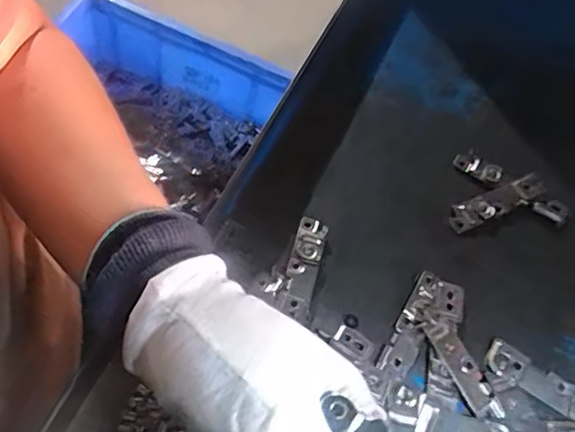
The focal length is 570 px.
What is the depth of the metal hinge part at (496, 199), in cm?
43.0
